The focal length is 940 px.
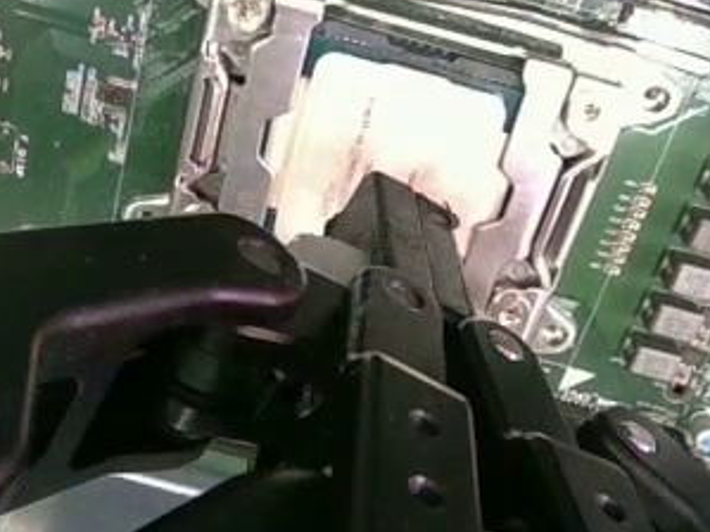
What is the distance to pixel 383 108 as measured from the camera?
18.5 cm

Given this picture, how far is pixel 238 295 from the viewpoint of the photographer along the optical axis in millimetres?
105

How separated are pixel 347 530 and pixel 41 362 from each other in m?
0.030

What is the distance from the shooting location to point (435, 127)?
0.186 meters

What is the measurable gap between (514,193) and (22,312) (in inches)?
5.02

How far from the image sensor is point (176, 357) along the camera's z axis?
0.104 m

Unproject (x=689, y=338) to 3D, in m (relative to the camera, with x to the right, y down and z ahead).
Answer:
(0.072, 0.016, 0.204)

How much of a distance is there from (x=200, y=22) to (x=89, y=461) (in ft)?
0.371

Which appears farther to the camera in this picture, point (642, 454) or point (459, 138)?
point (459, 138)

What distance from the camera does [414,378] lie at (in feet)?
0.328

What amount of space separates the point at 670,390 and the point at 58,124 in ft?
0.491

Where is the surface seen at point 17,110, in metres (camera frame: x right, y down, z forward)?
(-0.072, -0.033, 0.199)

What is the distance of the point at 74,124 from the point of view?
0.654ft

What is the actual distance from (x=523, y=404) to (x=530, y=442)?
0.012 meters

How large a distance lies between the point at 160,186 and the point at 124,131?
0.55 inches

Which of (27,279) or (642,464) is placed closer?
(27,279)

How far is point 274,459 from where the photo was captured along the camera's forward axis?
0.107 meters

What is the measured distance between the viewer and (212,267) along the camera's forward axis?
4.13 inches

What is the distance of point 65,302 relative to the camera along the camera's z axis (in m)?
0.087

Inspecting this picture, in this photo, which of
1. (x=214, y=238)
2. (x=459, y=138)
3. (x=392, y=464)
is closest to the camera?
(x=392, y=464)

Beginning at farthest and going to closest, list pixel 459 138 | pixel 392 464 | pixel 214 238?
pixel 459 138, pixel 214 238, pixel 392 464

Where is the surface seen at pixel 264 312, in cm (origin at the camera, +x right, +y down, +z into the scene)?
(-1.0, 0.5, 10.8)
